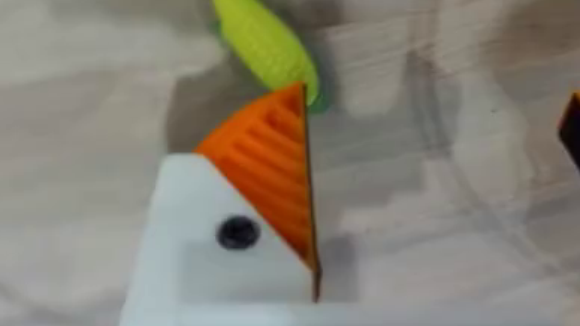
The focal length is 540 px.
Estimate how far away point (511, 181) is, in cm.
38.1
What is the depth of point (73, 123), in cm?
32.4
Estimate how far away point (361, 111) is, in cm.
35.9
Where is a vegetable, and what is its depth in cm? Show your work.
Location: (263, 39)
Edge pixels: (245, 65), (286, 24)
Size in the image = √((286 - 245)² + (65 - 24)²) = 58 px
Actual size ≈ 3.4 cm
Depth = focal length × actual size / size in the image = 540 × 3.4 / 58 = 31.7 cm
